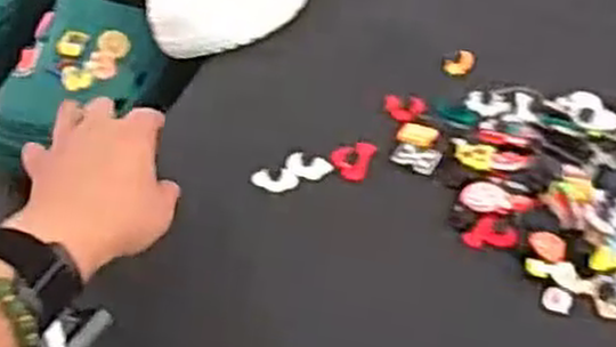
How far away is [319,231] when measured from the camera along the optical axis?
57.4 cm

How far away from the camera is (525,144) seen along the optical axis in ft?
2.04

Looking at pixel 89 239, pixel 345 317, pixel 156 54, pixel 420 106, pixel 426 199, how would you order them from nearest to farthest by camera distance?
pixel 89 239
pixel 345 317
pixel 426 199
pixel 420 106
pixel 156 54

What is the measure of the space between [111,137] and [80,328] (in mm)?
119

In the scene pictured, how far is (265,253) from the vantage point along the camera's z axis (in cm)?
55.5

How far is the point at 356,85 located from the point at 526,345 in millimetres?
245

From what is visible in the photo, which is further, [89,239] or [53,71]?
[53,71]

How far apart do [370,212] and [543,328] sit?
12.9 centimetres

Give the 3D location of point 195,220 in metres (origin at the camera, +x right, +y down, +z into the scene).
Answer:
(-0.074, 0.031, 0.567)

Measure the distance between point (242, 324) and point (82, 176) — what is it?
0.13 metres

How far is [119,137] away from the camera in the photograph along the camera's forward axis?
496 millimetres

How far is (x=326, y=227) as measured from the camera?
0.58 m

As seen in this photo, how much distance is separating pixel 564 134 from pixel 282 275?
0.753 feet

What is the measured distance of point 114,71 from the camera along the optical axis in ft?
2.38

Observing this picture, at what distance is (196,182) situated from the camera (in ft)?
1.94

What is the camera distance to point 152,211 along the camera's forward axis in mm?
482

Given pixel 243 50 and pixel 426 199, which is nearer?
pixel 426 199

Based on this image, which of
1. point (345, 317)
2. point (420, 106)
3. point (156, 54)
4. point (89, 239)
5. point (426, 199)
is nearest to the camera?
point (89, 239)

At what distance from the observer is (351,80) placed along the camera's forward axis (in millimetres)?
684

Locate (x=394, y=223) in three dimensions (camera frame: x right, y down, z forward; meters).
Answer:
(0.055, 0.032, 0.584)

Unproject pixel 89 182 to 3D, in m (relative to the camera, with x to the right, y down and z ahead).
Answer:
(-0.119, 0.005, 0.463)

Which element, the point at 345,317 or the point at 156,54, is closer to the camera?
the point at 345,317

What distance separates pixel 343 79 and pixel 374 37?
5.7 cm
